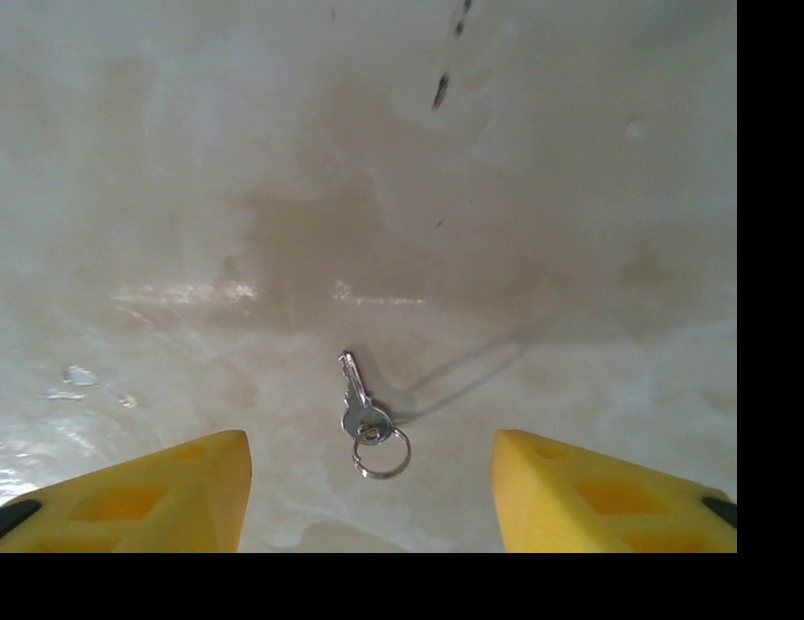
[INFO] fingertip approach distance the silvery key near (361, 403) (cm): 3
